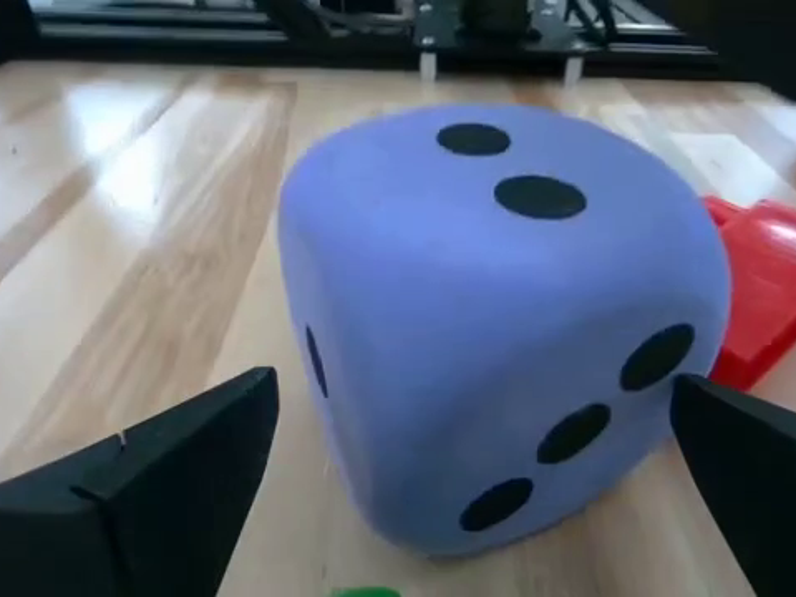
Input: For a person standing opposite the camera and facing it, which side of the red brick at (x=783, y=274) is the purple die at (x=493, y=315) on from their point of view, left or right?
Output: Right
Input: If a sheet were pulled sideways across the picture so it covered the purple die at (x=493, y=315) before the red brick at (x=783, y=274), which side would it come from, left or right?
Output: Left
